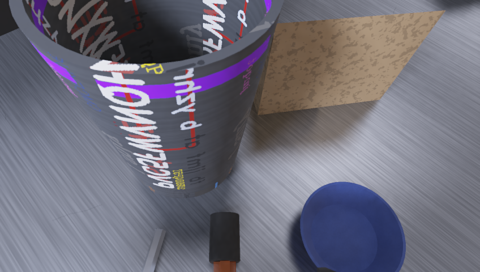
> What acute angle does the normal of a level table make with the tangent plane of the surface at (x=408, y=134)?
about 90°
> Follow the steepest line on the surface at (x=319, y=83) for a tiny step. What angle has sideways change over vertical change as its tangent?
about 0°
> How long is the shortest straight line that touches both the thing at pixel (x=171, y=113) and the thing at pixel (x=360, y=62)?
about 17 millimetres
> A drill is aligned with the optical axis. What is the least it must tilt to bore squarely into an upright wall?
about 58°
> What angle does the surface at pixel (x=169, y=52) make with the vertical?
about 5°
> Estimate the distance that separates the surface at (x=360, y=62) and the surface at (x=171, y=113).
about 145 millimetres
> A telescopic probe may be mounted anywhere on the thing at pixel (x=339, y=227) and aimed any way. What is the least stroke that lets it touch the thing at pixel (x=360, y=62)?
about 66 millimetres
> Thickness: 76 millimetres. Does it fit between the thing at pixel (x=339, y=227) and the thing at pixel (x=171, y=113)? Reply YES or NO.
NO
